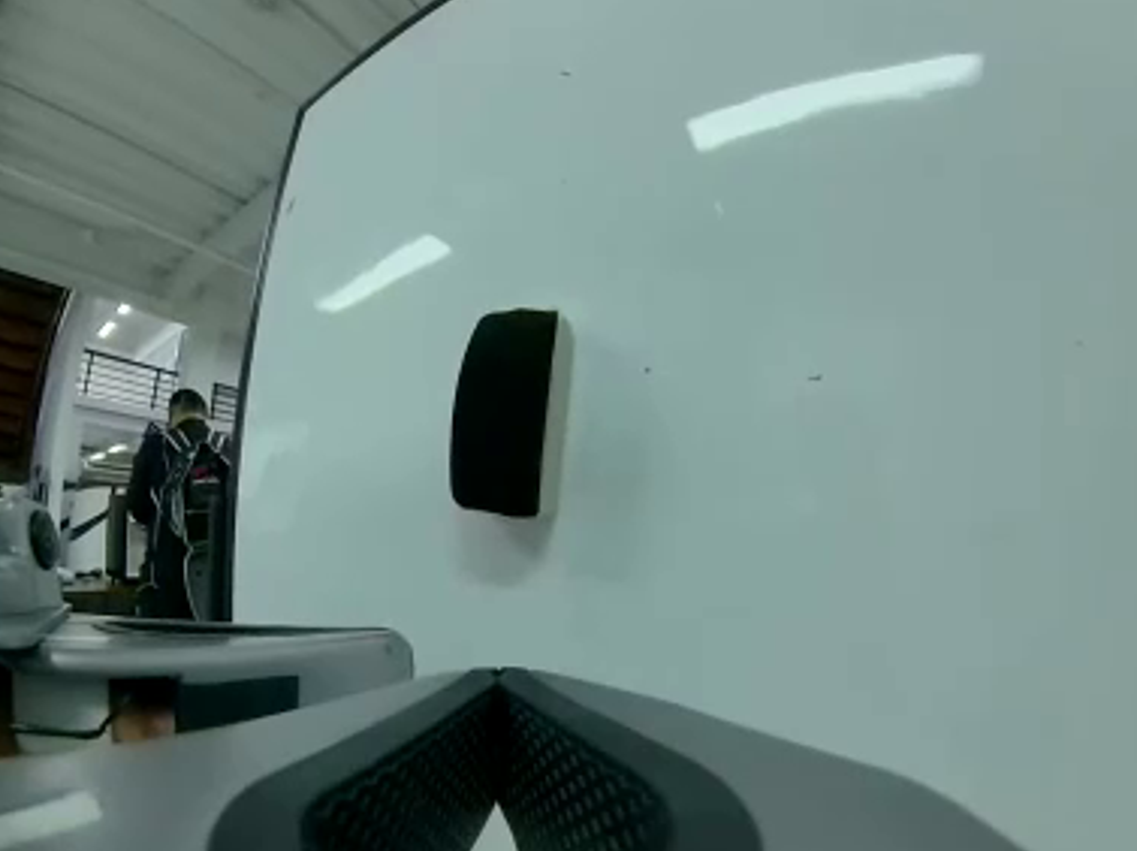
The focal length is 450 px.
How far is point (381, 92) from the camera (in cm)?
39.5
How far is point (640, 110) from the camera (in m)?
0.23
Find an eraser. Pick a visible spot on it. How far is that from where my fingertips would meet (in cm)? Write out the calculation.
Where the fingertips would meet: at (483, 680), depth ≈ 10.7 cm
Eraser: at (505, 411), depth ≈ 23.1 cm
Ahead = object depth - fingertip depth = 23.1 - 10.7 = 12.4 cm
Right of the fingertips ≈ 0.3 cm
Down from the fingertips ≈ -8.1 cm
Straight-line distance = sqrt(ahead^2 + right^2 + down^2) = sqrt(12.4^2 + 0.3^2 + (-8.1)^2) = 14.8 cm
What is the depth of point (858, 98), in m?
0.16
